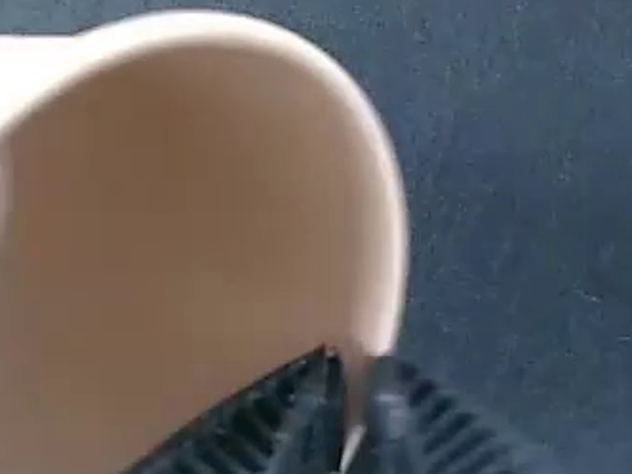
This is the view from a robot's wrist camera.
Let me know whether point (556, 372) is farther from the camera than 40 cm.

No.

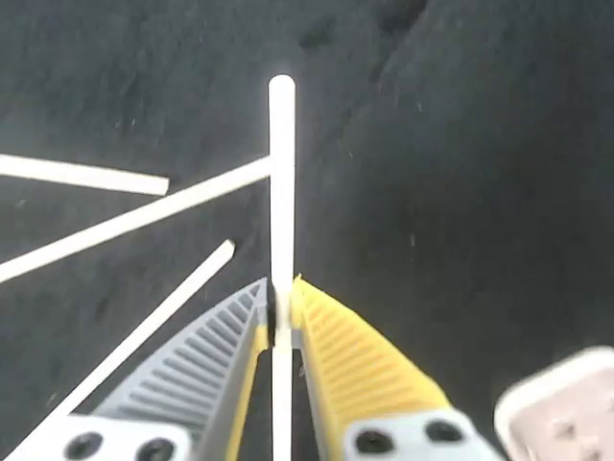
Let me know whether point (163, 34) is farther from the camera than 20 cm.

No.

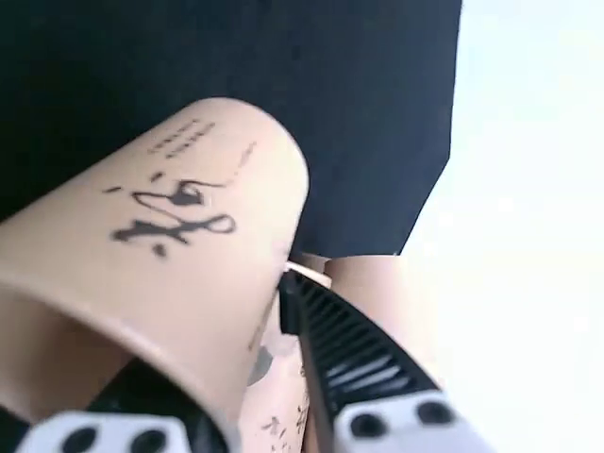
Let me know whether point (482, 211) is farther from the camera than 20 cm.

Yes.

